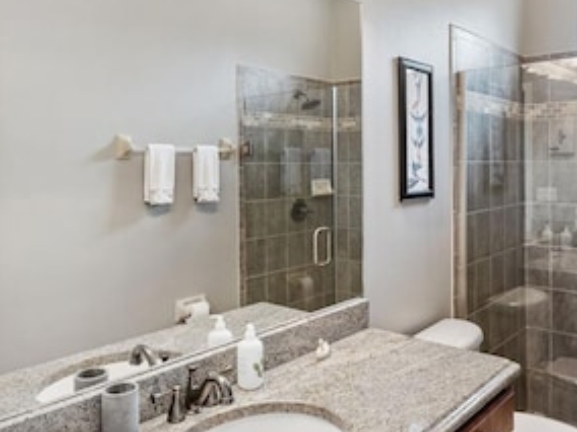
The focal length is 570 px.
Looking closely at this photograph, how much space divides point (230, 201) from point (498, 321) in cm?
191

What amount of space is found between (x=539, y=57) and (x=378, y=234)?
1.81 m

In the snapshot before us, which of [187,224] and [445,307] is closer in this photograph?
[187,224]

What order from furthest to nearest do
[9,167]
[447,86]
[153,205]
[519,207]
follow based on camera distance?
1. [519,207]
2. [447,86]
3. [153,205]
4. [9,167]

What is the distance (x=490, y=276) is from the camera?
2.85 metres

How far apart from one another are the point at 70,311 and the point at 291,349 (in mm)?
674

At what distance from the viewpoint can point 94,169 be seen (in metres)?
1.28

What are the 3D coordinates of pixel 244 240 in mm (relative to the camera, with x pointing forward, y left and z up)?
(1632, 117, -62)

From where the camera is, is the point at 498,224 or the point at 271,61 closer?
the point at 271,61

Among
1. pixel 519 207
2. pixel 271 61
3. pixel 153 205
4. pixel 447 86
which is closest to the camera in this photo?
pixel 153 205

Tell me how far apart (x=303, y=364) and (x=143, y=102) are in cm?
86

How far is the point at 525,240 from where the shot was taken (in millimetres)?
3100

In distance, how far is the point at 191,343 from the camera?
4.94 ft

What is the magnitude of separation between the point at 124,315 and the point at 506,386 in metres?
1.04

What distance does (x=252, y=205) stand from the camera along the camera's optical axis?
1644 mm

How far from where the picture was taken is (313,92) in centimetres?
181

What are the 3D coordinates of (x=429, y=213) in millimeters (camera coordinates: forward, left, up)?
(2418, -610, 16)

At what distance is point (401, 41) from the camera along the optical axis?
7.13 feet

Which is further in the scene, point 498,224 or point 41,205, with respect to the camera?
point 498,224

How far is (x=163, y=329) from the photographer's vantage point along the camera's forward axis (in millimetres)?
1461

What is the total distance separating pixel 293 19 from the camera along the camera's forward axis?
5.68 ft

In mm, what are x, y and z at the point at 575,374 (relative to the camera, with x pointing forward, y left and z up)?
(3002, -1516, -820)

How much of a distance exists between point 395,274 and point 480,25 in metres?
1.42
